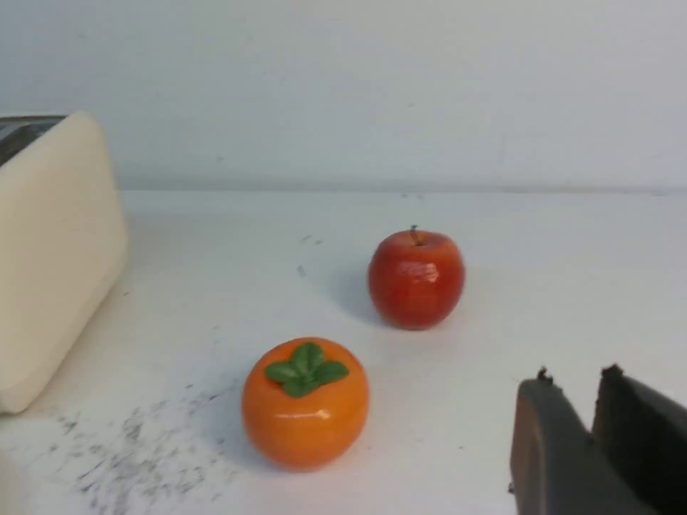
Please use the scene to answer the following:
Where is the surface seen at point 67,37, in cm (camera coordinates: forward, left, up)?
(75.5, 32.1, 25.6)

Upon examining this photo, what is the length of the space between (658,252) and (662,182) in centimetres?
15.3

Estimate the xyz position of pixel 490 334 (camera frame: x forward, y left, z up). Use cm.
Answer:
(53.0, -11.9, -6.3)

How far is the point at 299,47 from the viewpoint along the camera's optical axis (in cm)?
73.0

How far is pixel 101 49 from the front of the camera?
75.8cm

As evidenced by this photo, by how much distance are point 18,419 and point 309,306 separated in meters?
0.246

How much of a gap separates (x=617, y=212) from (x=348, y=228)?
290 millimetres

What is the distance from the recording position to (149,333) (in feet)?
1.812

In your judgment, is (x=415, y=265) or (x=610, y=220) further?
(x=610, y=220)

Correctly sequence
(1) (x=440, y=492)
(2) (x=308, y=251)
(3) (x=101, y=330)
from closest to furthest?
1. (1) (x=440, y=492)
2. (3) (x=101, y=330)
3. (2) (x=308, y=251)

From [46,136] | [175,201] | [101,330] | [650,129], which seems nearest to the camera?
[46,136]

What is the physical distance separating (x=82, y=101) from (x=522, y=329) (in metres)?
0.589

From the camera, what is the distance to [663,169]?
74.5 cm

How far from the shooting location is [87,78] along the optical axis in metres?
0.778

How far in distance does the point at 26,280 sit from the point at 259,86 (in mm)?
406

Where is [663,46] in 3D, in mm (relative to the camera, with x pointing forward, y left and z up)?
(680, -325, 215)

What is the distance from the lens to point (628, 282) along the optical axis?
23.20 inches

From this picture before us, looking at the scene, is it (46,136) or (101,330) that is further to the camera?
(101,330)

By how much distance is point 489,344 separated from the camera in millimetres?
518

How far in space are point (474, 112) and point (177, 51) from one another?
0.346 meters

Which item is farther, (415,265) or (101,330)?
(101,330)

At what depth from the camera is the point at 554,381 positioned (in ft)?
1.558

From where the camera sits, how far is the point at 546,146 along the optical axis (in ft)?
2.454
